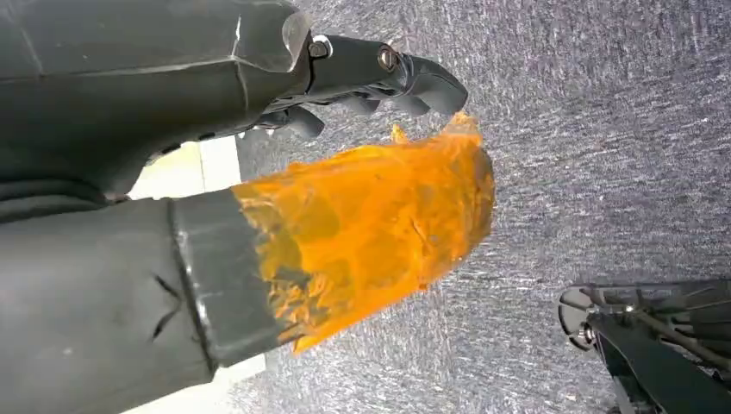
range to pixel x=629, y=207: 49 cm
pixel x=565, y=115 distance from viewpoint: 54 cm
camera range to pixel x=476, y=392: 69 cm
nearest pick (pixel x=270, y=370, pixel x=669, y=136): pixel x=669, y=136
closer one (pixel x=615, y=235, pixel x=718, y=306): pixel x=718, y=306
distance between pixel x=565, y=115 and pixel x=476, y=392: 51 cm
